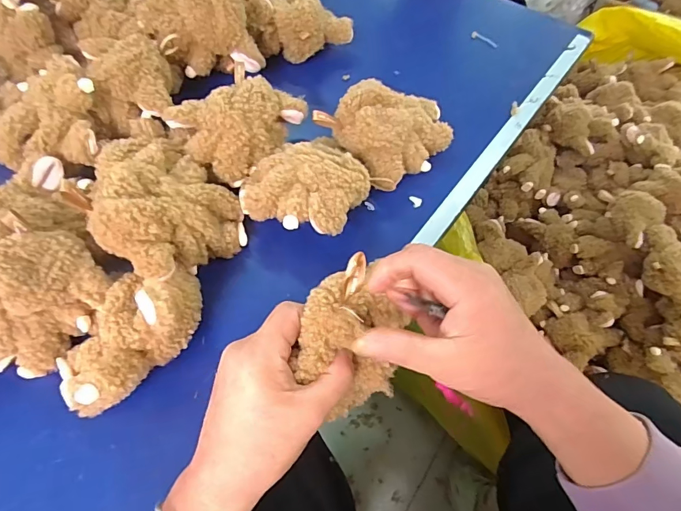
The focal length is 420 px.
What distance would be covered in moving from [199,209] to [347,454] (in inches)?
24.68

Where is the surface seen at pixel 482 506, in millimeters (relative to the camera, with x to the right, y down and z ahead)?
(213, 376, 624)

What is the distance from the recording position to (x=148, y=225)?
1.094 ft

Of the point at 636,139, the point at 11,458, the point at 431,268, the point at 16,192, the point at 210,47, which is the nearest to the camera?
the point at 431,268

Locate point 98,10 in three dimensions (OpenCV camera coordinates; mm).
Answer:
(-265, -269, 467)

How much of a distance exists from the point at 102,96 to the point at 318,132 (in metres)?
0.22

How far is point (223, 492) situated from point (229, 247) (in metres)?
0.21

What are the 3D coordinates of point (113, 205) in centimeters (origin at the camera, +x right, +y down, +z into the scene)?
(-17.2, -3.8, 32.2)

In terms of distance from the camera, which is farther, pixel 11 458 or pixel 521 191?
pixel 521 191

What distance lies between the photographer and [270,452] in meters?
0.25

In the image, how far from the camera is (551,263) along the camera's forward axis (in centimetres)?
68.3

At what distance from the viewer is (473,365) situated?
248mm

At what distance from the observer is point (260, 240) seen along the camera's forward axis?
408mm

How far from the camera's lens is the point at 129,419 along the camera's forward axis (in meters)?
0.33

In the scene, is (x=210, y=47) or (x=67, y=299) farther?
(x=210, y=47)

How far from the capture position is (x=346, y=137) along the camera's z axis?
0.42m

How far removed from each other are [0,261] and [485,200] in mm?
718

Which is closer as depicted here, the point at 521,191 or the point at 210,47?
the point at 210,47

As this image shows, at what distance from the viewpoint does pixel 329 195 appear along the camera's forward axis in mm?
365

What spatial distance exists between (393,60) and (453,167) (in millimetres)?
189

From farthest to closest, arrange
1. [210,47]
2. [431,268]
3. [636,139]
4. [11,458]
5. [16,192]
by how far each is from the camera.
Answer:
[636,139] > [210,47] > [16,192] > [11,458] > [431,268]

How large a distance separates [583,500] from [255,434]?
8.86 inches

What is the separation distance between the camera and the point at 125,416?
0.33 metres
